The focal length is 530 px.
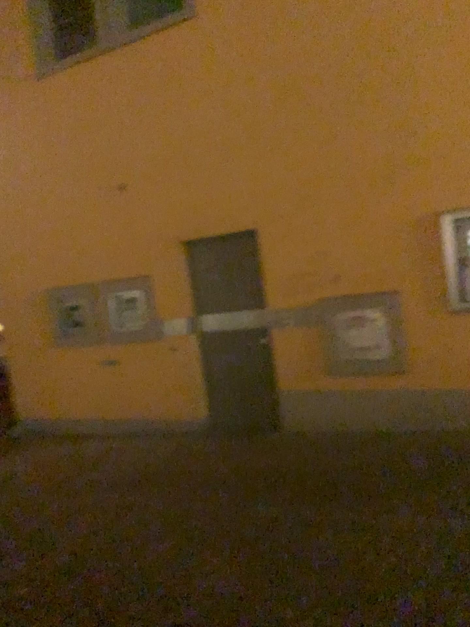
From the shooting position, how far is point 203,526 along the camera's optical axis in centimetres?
345

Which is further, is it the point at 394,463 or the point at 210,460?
the point at 210,460

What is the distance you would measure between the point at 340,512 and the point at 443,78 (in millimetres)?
3345

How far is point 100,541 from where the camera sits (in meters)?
3.45

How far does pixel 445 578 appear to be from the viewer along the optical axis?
2.55 meters

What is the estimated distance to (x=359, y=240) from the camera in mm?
4617

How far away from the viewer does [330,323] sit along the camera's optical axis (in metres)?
4.82

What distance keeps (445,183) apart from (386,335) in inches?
52.6

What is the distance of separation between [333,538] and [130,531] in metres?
1.37

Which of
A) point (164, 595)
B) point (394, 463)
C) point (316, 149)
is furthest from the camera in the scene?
point (316, 149)

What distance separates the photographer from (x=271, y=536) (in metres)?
3.18

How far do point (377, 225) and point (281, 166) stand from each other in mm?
1042

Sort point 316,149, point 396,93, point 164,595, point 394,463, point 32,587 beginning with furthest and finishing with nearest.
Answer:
point 316,149, point 396,93, point 394,463, point 32,587, point 164,595

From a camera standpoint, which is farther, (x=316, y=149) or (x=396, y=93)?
(x=316, y=149)

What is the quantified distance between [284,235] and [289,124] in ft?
3.24

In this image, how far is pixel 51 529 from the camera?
3770 mm

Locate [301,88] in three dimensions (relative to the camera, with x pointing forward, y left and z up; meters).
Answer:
(4.71, -0.60, 1.94)

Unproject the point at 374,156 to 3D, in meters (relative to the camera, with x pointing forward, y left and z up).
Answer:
(4.48, -1.19, 1.27)

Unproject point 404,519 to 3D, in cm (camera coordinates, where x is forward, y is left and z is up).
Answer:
(316, -101, -127)

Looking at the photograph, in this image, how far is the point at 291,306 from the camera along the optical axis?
196 inches

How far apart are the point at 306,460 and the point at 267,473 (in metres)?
0.36

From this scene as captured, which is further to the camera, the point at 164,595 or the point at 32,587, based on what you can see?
the point at 32,587

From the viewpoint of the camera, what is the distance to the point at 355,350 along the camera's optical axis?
474 centimetres
